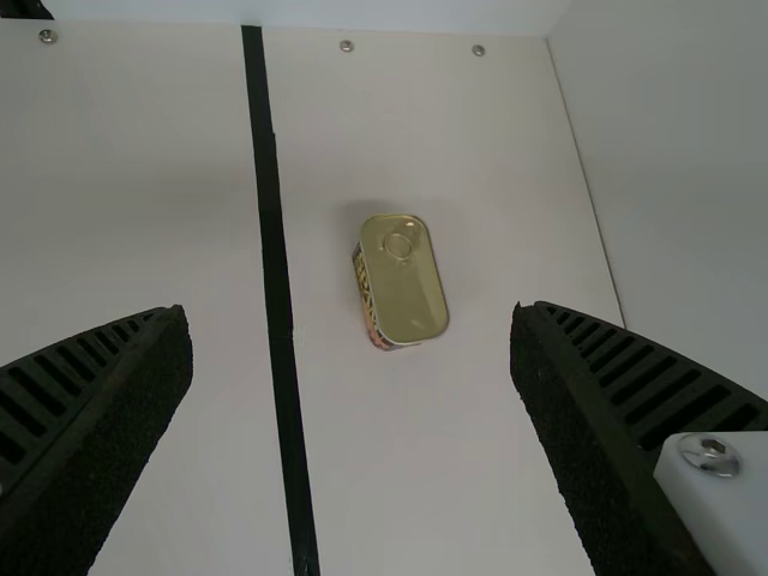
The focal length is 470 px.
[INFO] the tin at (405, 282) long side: 102 mm
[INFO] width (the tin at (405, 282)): 61 mm
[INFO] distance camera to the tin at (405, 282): 353 mm
